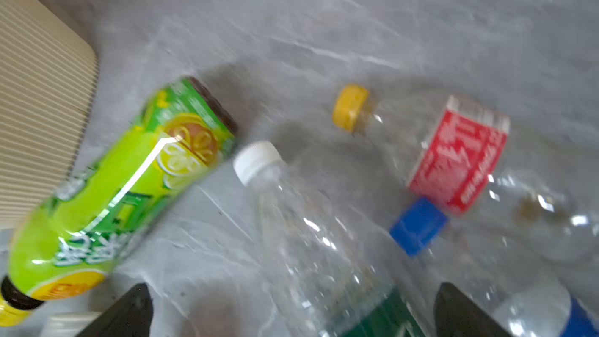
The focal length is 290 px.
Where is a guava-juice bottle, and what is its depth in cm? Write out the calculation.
Pixel: (74, 236)
Edge pixels: (72, 178), (133, 241)
Apparent size = sqrt((133 - 72)**2 + (241 - 178)**2) = 88 px
Real size ~ 5.8 cm
Distance from the camera = focal length * real size / apparent size = 290 * 5.8 / 88 = 19.1 cm
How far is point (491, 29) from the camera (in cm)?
22.8
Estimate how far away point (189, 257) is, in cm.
22.5
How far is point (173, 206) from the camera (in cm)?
24.2
